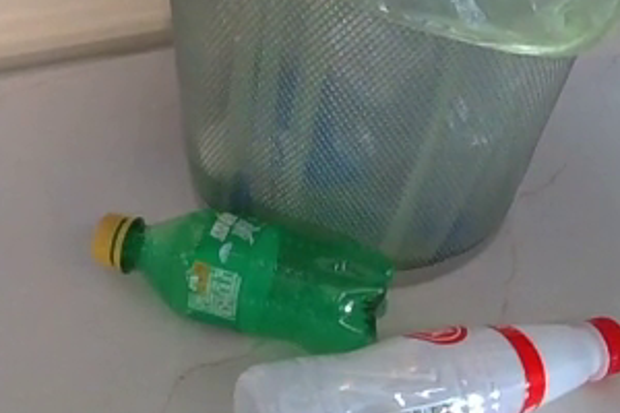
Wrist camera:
If the green bottle near [228, 269] were turned to face the red cap near [614, 335], would it be facing to the left or right in the photo?
right
Counting pixel rows from the top of the image, which of the green bottle near [228, 269] or the red cap near [614, 335] has the higher row index?
the red cap
If the image's left-right axis were reversed, which side of the red cap near [614, 335] would the green bottle near [228, 269] be on: right or left?
right
